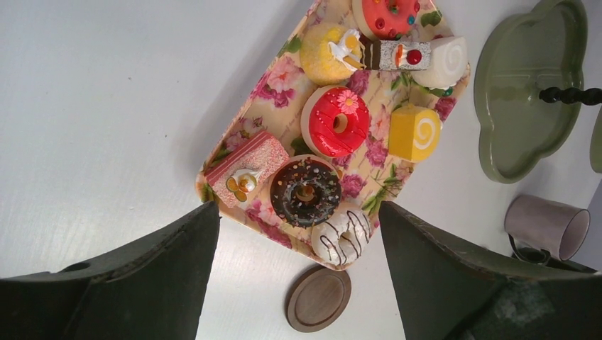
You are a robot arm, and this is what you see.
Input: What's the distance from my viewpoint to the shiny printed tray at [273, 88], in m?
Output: Maybe 0.272 m.
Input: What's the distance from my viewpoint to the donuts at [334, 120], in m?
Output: Maybe 0.275 m.
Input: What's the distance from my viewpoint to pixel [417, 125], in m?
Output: Maybe 0.320 m.
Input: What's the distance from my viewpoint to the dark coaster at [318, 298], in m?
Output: Maybe 0.361 m.
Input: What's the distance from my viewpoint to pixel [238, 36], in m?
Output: Maybe 0.249 m.
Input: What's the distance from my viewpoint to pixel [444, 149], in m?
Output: Maybe 0.408 m.
